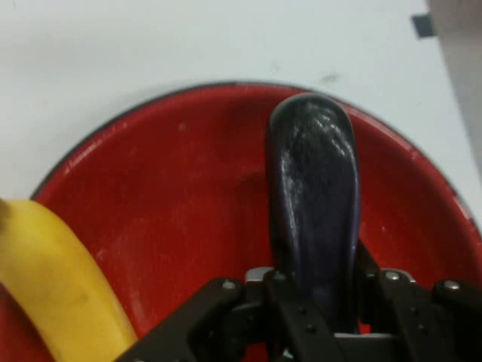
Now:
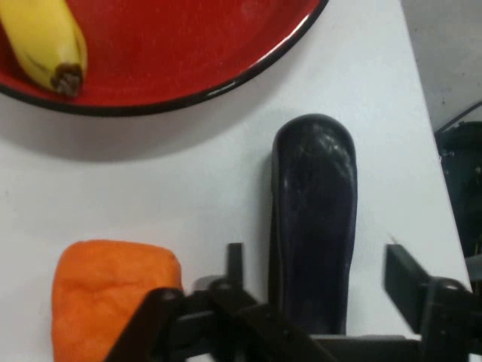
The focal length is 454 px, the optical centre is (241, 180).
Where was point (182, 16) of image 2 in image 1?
out of view
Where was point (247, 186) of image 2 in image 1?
out of view
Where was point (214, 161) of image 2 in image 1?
out of view
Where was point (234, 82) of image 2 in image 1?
out of view
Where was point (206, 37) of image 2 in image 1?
out of view
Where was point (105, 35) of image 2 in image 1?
out of view
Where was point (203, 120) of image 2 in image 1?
out of view
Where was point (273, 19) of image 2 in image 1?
out of view
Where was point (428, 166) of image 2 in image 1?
out of view
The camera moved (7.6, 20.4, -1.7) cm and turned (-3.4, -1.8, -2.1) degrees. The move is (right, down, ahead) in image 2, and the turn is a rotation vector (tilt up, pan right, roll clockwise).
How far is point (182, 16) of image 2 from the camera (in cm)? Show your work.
Same point in image 1: out of view, so can't triangulate
Estimated depth ≈ 25.6 cm
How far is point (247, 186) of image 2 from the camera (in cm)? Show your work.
Same point in image 1: out of view, so can't triangulate
Estimated depth ≈ 24.6 cm
